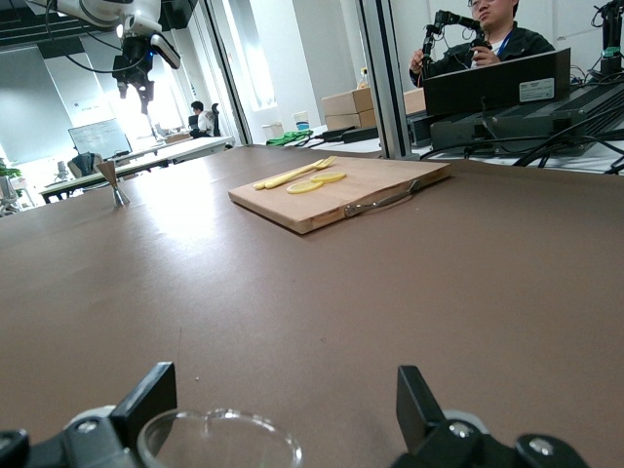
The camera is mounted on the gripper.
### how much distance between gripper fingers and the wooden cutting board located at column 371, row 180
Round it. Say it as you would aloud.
forty centimetres

